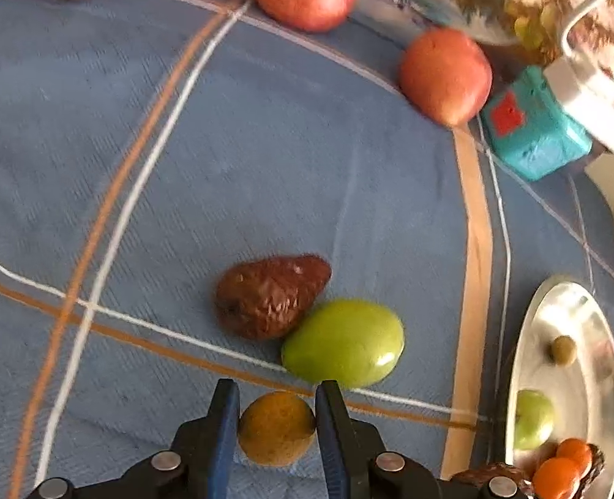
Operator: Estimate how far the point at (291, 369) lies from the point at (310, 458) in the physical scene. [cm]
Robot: about 4.2 cm
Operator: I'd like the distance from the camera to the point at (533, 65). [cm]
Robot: about 29.2 cm
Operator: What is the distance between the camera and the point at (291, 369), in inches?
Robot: about 5.6 in
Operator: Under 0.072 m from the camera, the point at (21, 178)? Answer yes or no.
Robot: no
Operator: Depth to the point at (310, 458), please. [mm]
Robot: about 142 mm
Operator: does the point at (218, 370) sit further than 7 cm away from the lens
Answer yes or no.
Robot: yes
